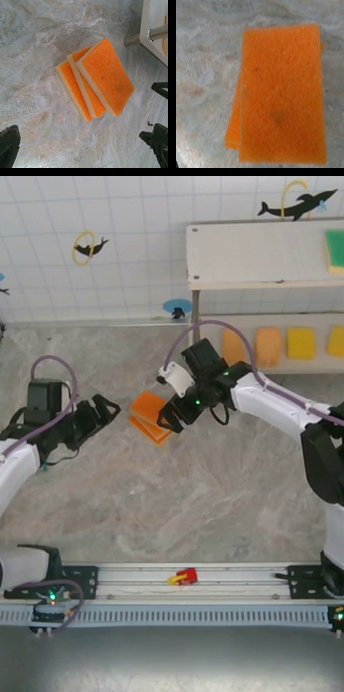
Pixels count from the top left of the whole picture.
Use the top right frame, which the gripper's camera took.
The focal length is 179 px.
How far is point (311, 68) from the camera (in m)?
0.14
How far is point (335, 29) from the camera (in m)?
0.21
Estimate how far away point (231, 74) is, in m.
0.22
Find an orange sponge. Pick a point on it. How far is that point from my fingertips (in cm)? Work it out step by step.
Where the fingertips would meet: pixel (262, 165), depth ≈ 9.5 cm
Orange sponge: pixel (282, 95), depth ≈ 14.2 cm
Forward = object depth − fingertip depth = 14.2 − 9.5 = 4.7 cm
Right of the fingertips ≈ 1.7 cm
Down from the fingertips ≈ -3.8 cm
Straight-line distance = √(forward² + right² + down²) = √(4.7² + 1.7² + (-3.8)²) = 6.3 cm
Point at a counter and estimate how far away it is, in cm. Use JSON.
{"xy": [191, 161], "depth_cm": 21.0}
